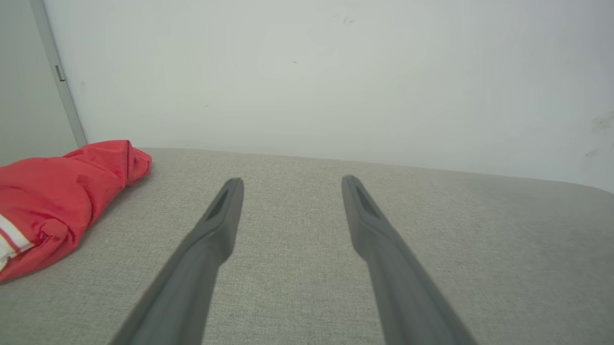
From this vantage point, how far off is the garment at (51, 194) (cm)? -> Looks like 25.0 centimetres.
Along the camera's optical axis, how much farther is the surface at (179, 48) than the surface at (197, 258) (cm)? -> Estimated 47.2 centimetres.
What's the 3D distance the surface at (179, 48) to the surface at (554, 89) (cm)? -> roughly 89.4 centimetres
